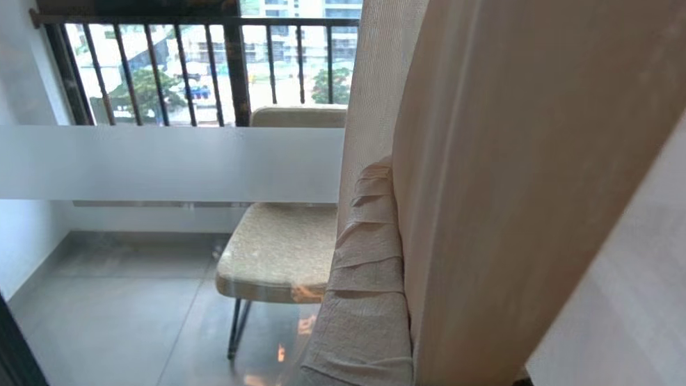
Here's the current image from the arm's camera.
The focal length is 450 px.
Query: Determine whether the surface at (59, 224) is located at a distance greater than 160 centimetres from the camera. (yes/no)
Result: yes
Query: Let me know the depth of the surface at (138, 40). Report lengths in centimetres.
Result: 180.1 centimetres
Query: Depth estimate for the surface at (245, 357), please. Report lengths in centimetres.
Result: 162.5 centimetres
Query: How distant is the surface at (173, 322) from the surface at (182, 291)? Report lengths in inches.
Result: 6.1 inches
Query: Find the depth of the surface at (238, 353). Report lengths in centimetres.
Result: 163.6 centimetres
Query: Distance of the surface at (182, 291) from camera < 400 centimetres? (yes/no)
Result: yes
